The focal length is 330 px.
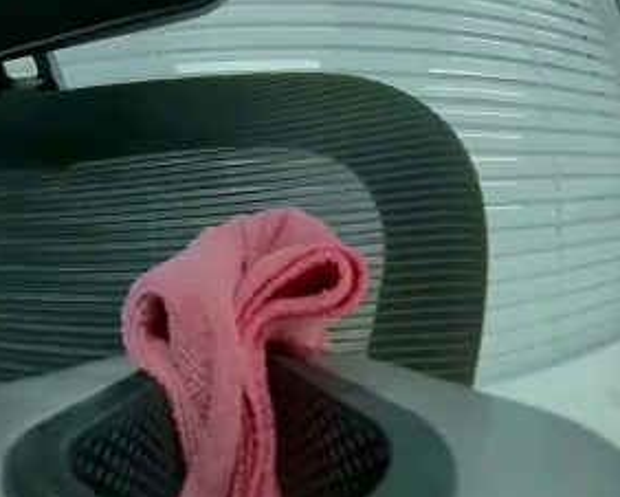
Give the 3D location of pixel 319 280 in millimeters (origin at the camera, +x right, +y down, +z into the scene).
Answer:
(3, 10, 105)

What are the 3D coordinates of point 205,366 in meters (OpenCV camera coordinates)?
(-0.027, 0.033, 0.087)

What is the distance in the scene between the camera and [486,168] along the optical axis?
28.0cm

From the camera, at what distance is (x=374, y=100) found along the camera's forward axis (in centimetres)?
14.7

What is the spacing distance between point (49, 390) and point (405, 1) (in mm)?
367

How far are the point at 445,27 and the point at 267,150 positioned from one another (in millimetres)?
248

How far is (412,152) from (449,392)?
10.4cm

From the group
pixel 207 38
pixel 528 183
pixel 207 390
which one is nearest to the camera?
pixel 207 390

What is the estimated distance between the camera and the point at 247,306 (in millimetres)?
97

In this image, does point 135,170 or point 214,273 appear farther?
point 135,170

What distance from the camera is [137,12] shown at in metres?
0.088

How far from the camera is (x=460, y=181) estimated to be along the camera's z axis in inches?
5.77

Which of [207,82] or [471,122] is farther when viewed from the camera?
[471,122]

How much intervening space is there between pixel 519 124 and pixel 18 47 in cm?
37.5

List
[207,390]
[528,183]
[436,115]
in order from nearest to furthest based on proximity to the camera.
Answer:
[207,390]
[436,115]
[528,183]

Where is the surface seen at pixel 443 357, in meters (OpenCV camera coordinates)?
(0.059, 0.049, 0.148)

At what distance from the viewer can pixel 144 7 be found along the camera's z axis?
87 millimetres

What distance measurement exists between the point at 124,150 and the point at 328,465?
157 mm

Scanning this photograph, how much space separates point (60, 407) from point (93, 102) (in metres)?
0.155

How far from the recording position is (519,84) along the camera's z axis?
10.96 inches

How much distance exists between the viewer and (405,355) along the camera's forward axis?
15.0 centimetres

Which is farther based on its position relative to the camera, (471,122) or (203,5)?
(471,122)

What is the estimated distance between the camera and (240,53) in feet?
0.789
